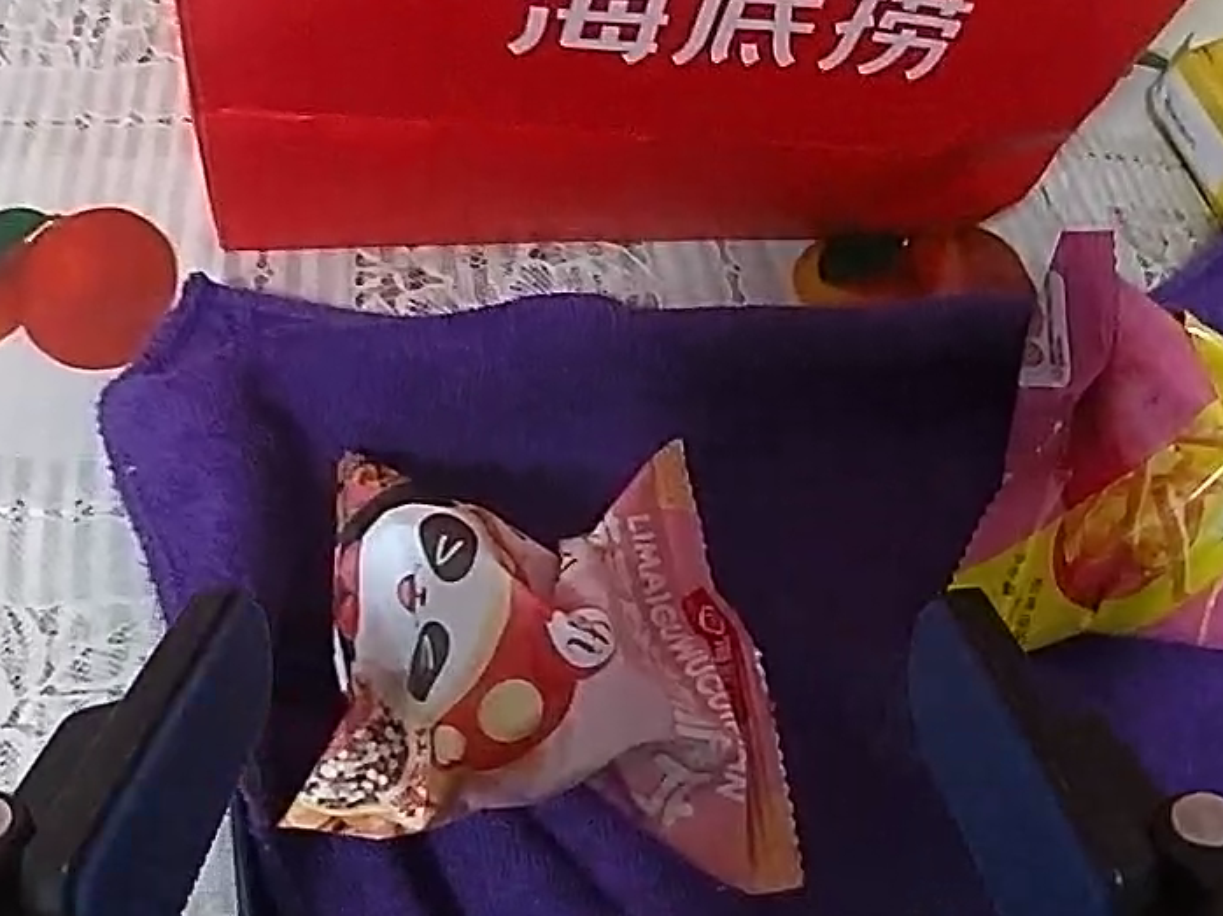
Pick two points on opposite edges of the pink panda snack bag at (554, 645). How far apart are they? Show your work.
True span ≈ 7.3 cm
Opposite edges: (335, 615), (762, 674)
Span in the image = sqrt((762 - 335)^2 + (674 - 615)^2) = 431 px
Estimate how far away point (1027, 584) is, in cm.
22.5
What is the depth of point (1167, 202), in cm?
34.9
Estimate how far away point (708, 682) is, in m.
0.17
